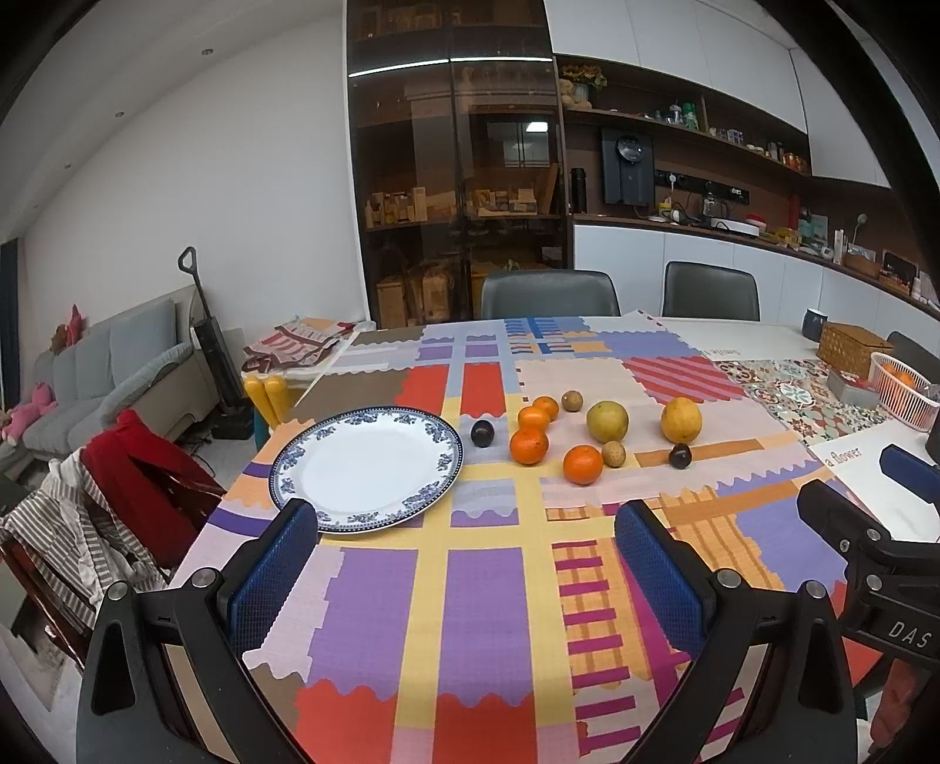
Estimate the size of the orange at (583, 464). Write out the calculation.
Real size ≈ 4.0 cm
Opposite edges: (583, 445), (583, 485)
Size in pixels = 485 − 445 = 40 px
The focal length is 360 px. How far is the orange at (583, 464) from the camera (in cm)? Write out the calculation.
Depth = focal length × real size / size in pixels = 360 × 4.0 / 40 = 36.0 cm
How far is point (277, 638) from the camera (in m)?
0.205
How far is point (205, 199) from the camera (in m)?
1.437
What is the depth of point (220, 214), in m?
1.493
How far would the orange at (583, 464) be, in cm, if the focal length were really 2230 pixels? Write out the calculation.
Depth = focal length × real size / size in pixels = 2230 × 4.0 / 40 = 223.0 cm
